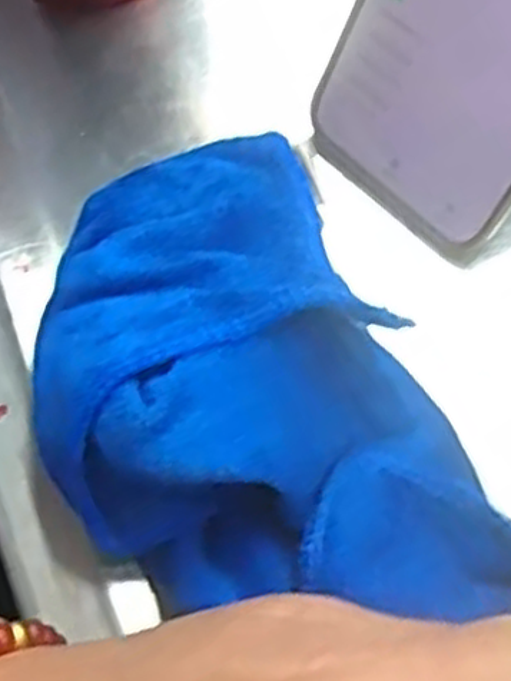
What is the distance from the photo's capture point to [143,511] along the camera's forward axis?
10.19 inches

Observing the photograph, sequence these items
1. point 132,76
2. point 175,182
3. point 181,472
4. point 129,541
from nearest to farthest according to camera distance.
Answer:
point 181,472
point 129,541
point 175,182
point 132,76

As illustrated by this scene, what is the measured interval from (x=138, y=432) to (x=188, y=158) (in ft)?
0.35

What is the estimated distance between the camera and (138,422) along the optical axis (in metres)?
0.24

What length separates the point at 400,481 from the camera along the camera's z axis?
9.97 inches

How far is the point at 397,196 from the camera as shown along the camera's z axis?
0.30 metres

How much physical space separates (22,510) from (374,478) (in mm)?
105

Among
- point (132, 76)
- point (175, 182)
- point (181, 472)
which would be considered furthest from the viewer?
point (132, 76)

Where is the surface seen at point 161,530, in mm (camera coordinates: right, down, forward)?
(-24, 48, 261)

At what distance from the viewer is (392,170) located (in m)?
0.30

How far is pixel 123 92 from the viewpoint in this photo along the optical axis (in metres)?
0.33

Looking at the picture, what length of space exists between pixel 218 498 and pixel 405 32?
14.4 centimetres

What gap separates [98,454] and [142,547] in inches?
1.19

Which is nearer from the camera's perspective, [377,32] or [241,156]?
[377,32]

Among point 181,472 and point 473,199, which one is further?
point 473,199

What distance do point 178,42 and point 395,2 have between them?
99 mm

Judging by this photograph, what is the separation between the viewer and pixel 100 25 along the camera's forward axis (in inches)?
13.32

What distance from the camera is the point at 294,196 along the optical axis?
0.30m

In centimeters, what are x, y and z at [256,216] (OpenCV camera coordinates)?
(0.0, -3.8, 28.5)

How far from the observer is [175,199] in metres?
0.29

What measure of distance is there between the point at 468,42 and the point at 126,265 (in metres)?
0.12

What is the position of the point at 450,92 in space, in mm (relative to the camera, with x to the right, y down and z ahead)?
(59, -75, 273)

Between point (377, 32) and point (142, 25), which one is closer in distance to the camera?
point (377, 32)
